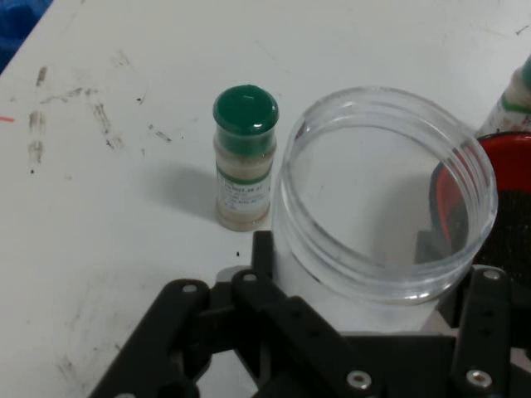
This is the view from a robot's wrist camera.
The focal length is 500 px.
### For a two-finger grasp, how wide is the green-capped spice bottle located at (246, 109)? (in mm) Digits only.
34

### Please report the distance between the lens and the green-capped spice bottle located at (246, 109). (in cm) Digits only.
27.5

